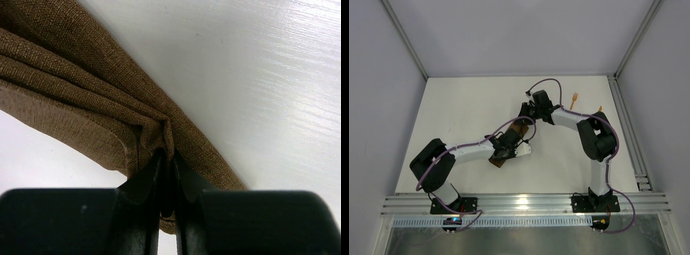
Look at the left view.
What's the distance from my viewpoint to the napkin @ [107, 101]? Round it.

5 inches.

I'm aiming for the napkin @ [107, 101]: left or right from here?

Left.

